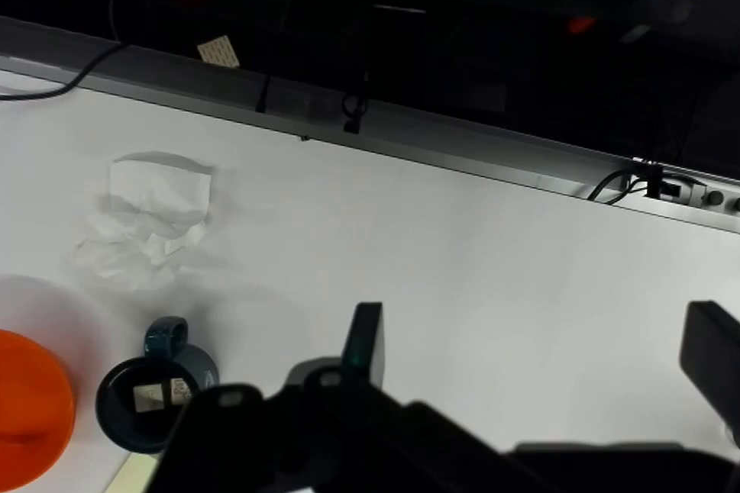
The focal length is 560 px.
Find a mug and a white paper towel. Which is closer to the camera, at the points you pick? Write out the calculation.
Mug: at (149, 385), depth ~ 57.2 cm
White paper towel: at (149, 220), depth ~ 64.7 cm
Depths: 57.2 < 64.7
Closer: mug
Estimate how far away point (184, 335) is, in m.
0.657
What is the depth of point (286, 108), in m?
0.955
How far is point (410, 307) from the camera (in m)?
0.699
